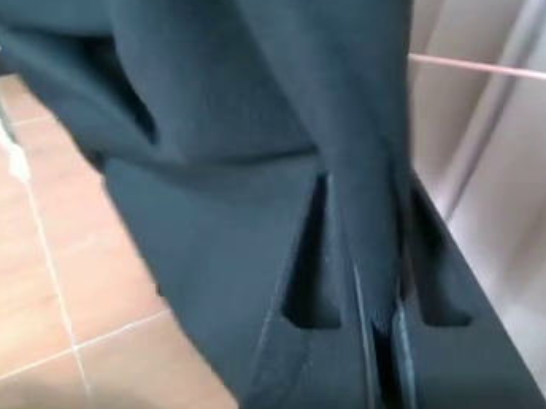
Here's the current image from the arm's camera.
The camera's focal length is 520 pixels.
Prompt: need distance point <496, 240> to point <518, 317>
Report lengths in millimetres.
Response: 171 mm

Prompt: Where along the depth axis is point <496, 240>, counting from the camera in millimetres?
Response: 1071 mm

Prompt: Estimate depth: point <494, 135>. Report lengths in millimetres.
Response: 904 mm

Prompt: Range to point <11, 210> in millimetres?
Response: 1391 mm

